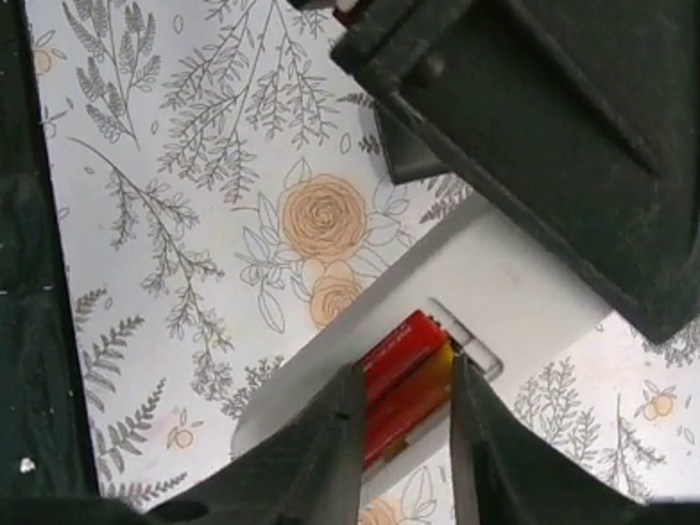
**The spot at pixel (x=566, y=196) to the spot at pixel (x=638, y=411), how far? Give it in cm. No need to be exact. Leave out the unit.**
25

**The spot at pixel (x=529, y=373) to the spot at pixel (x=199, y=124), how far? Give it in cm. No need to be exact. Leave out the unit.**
22

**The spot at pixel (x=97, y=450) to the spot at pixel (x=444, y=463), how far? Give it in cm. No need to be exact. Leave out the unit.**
16

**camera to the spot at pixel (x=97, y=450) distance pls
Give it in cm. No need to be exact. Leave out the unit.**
31

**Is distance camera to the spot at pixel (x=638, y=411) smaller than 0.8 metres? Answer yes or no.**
yes

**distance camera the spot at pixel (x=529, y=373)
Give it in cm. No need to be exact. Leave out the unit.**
15

